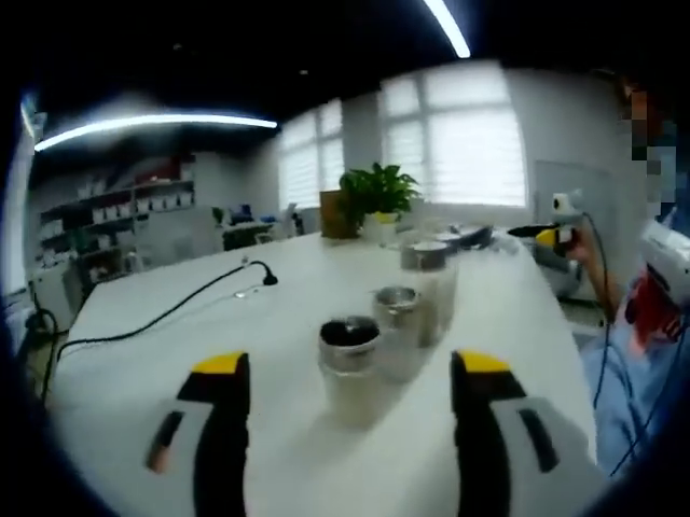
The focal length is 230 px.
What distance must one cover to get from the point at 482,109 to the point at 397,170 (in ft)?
6.29

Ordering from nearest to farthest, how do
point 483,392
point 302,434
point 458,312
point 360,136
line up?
point 483,392, point 302,434, point 458,312, point 360,136

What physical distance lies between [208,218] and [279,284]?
102.4cm

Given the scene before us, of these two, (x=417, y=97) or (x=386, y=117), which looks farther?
(x=386, y=117)

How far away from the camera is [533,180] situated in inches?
64.29

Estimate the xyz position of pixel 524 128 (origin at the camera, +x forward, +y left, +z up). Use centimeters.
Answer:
(153.9, -181.6, 133.3)

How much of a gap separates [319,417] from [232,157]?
19.099 ft

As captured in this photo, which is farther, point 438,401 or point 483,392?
point 438,401

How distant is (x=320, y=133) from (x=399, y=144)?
148.6 centimetres

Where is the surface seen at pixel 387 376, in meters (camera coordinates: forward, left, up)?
(0.203, -0.037, -0.123)

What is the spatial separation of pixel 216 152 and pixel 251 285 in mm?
5346

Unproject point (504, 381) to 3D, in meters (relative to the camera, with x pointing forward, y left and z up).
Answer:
(0.071, -0.068, -0.056)

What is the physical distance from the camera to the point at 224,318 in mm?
332

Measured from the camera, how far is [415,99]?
2.22 meters

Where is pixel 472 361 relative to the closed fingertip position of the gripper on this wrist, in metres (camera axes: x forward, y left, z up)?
(-0.030, -0.065, -0.004)

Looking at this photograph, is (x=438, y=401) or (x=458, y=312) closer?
(x=438, y=401)

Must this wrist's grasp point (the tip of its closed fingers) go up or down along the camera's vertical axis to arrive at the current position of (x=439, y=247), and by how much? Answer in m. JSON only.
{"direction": "up", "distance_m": 0.060}

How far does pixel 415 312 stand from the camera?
7.28 inches

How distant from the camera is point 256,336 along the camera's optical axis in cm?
28.5

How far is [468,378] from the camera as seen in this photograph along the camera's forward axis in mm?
80

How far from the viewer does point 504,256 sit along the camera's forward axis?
656mm

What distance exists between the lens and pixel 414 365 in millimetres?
219

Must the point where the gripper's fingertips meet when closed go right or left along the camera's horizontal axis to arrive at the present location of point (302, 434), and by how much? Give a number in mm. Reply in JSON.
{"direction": "left", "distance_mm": 37}

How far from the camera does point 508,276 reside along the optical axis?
472mm

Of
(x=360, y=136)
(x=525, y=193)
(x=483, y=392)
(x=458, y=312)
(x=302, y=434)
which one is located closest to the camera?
(x=483, y=392)

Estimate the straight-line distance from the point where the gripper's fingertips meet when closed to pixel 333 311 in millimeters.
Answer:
245

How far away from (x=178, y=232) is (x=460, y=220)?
2.53 metres
